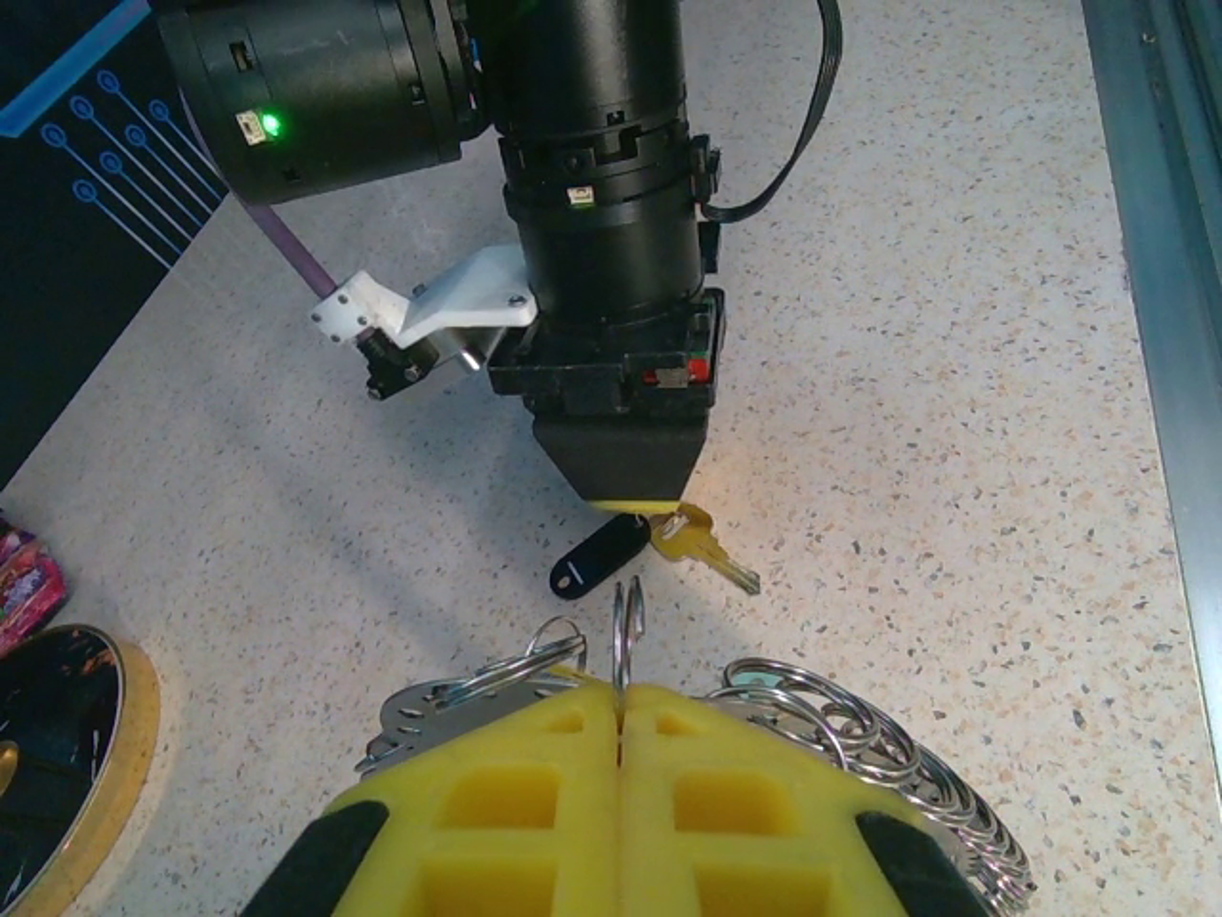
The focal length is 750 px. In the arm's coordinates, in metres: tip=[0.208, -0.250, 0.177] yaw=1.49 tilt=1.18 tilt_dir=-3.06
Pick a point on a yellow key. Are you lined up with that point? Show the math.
Yellow key: at (703, 551)
Spot straight below the gripper: (831, 909)
Offset right in the image ~ -0.029 m
Offset up in the image ~ 0.123 m
Image right, in the arm's axes = (cos(yaw), sin(yaw)) = (cos(1.49), sin(1.49)) = (0.081, 0.997)
Image up, in the arm's axes = (-sin(yaw), cos(yaw)) = (-0.997, 0.081)
Move = offset right * image right + offset up * image up = -0.029 * (0.081, 0.997) + 0.123 * (-0.997, 0.081) = (-0.125, -0.019) m
New position = tip + move = (0.208, -0.250) + (-0.125, -0.019) = (0.083, -0.269) m
Distance to move = sqrt((-0.125)**2 + (-0.019)**2) = 0.126 m
Lined up (within 0.02 m)? 0.126 >= 0.02, so no
